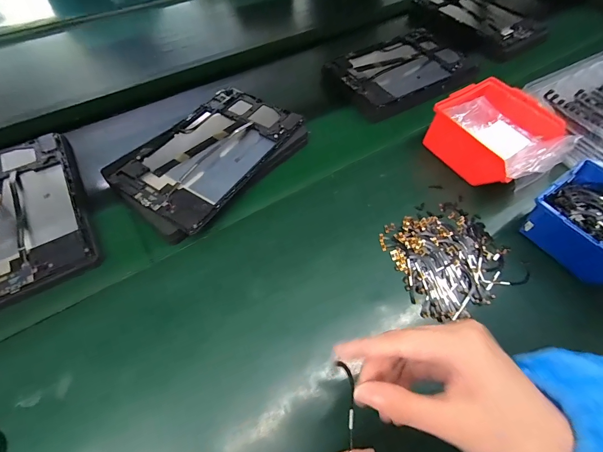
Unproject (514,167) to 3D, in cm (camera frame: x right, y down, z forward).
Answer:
(26.0, -7.2, 37.4)

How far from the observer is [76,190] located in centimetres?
39.4

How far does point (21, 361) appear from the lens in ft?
0.954

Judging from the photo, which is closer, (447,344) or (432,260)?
(447,344)

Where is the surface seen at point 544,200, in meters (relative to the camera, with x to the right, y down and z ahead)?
(0.256, -0.027, 0.323)

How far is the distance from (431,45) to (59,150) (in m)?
0.645

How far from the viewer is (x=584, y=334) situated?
337 mm

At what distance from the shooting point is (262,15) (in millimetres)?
826

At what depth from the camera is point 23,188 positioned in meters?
0.389

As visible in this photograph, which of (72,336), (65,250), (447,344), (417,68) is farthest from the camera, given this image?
(417,68)

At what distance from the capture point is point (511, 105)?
1.389 feet

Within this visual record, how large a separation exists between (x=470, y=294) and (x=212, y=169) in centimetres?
34.4

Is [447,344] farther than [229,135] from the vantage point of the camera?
No

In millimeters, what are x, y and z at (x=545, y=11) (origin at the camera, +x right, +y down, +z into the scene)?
(541, -475, 677)

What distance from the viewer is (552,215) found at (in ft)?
1.060

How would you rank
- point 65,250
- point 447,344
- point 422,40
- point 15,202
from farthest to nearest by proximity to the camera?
1. point 422,40
2. point 15,202
3. point 65,250
4. point 447,344

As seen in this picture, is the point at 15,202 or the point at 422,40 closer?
the point at 15,202

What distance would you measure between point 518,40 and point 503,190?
37.6 cm

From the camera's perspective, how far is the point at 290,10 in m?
0.821

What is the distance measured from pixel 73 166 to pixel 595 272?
0.644 metres

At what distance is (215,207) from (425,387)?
27.9 cm

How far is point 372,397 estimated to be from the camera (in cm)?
18.4

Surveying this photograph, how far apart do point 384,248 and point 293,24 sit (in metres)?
0.776
